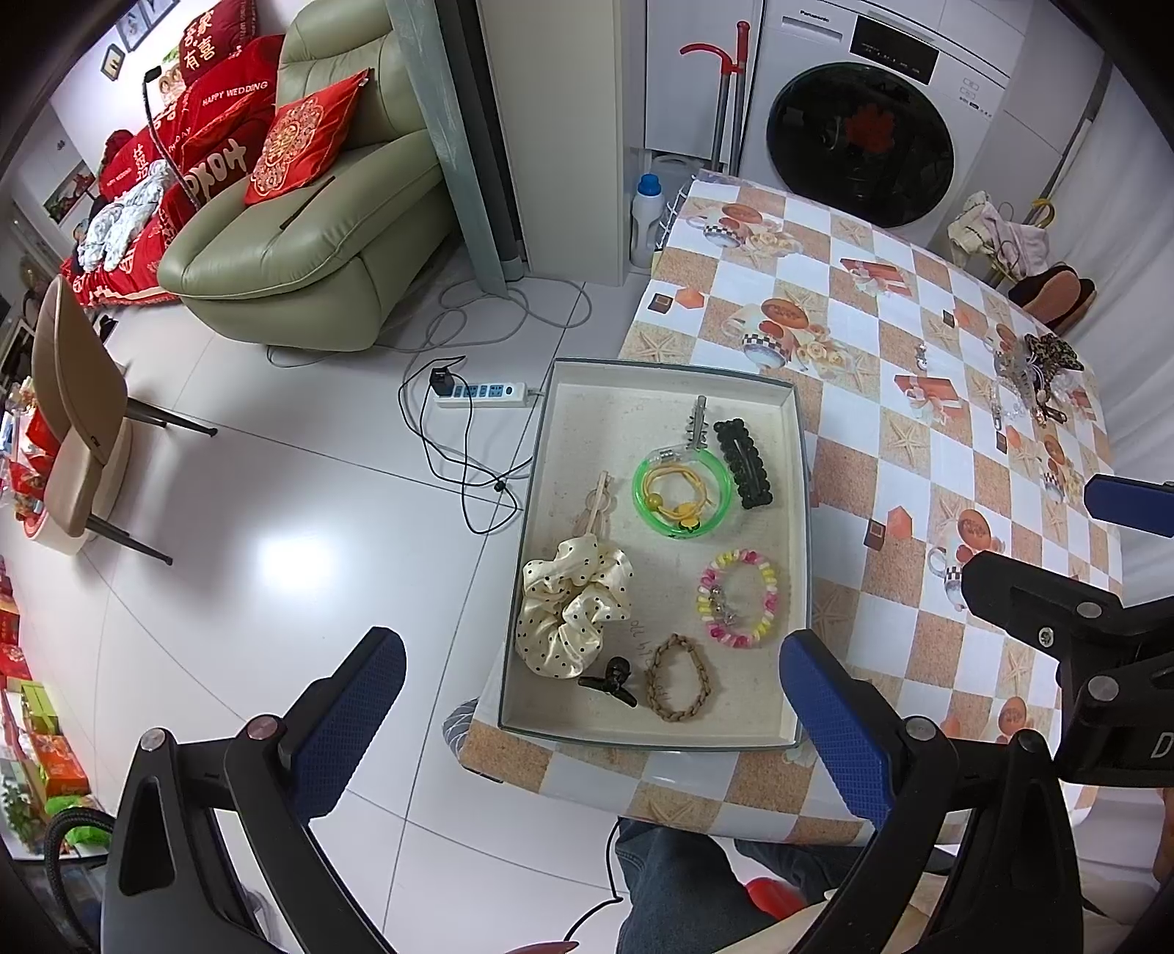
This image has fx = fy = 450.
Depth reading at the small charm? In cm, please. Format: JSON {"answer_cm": 39.0}
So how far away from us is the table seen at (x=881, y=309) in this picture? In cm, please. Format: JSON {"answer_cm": 41.7}
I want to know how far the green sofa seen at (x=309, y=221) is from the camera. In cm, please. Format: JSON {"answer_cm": 61.3}
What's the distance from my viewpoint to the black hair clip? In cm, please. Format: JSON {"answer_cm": 35.1}
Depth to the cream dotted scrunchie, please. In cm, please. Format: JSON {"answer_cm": 29.1}
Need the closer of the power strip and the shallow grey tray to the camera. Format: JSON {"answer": "shallow grey tray"}
